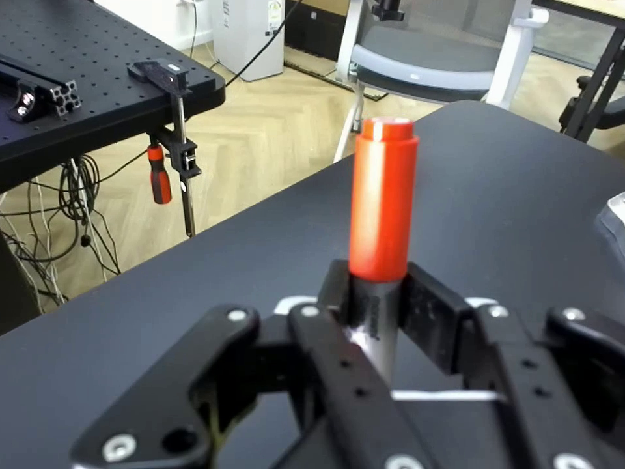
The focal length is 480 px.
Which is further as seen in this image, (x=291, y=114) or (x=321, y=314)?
(x=291, y=114)

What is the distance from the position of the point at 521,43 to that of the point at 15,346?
1363 millimetres

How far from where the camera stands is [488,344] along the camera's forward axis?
10.9 cm

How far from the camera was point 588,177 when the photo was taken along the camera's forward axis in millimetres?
595

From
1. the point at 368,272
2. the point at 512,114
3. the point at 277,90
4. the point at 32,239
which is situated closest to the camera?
the point at 368,272

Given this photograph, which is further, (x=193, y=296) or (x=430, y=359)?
(x=193, y=296)

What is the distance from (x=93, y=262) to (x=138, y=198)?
0.334m

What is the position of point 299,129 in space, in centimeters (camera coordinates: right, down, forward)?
(-5.8, -46.4, 210.9)

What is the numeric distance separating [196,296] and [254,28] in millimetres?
2188

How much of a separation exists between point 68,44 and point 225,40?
6.573 ft

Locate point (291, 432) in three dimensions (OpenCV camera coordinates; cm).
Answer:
(-0.5, 4.7, 11.4)

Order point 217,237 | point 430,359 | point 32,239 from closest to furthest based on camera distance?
point 430,359
point 217,237
point 32,239

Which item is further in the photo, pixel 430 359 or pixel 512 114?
pixel 512 114

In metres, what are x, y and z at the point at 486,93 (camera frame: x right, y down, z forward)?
(0.507, -0.414, 1.431)

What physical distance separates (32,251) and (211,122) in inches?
40.21

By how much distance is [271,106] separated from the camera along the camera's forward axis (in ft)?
7.372

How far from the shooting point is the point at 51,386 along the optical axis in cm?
33.3

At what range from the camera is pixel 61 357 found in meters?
0.351

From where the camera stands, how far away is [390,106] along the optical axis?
2.347m

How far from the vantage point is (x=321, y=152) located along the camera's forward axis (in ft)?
6.537

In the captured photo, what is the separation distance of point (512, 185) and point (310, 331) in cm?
51.9

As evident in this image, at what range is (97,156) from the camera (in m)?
1.834

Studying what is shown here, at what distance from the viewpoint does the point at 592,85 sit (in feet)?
5.926
